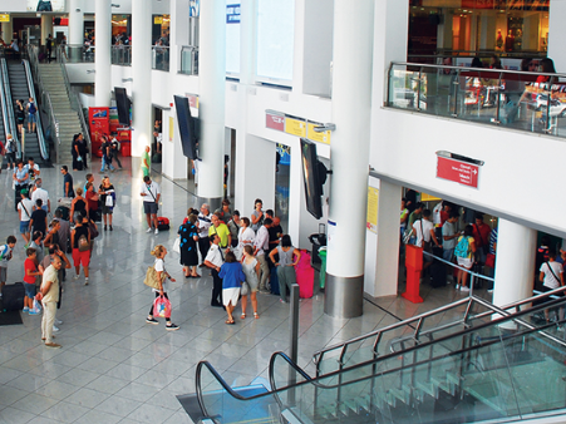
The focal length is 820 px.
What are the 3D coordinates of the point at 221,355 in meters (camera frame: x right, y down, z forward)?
(-0.78, 1.83, 10.39)

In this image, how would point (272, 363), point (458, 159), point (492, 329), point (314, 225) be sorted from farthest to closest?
point (314, 225) > point (458, 159) > point (272, 363) > point (492, 329)

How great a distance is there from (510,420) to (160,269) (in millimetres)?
6213

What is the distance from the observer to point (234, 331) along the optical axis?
11.3 metres

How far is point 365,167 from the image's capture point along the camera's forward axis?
11955 mm

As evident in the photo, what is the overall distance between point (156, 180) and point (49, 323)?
13.2 metres

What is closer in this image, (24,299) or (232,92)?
(24,299)

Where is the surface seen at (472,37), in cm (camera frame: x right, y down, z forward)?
(495, -461, 2202)

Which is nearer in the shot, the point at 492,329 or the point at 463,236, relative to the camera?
the point at 492,329

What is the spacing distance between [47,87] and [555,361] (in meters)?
27.6

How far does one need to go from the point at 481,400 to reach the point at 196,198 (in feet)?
48.8

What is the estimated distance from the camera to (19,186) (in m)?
18.1

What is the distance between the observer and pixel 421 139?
11.6m

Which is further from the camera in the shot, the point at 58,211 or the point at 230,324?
the point at 58,211

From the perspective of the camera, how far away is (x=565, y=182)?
30.1 ft

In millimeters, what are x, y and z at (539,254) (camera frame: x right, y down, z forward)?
(4149, 681, 13839)

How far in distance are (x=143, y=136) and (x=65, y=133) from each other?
13.1 ft

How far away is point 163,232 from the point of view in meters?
16.9

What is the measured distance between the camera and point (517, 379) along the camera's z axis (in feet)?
19.0

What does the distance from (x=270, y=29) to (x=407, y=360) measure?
11.1 m

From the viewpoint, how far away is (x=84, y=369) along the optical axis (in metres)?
9.71

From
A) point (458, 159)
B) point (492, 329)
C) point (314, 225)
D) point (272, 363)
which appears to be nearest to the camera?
point (492, 329)

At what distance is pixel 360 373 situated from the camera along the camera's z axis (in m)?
7.23
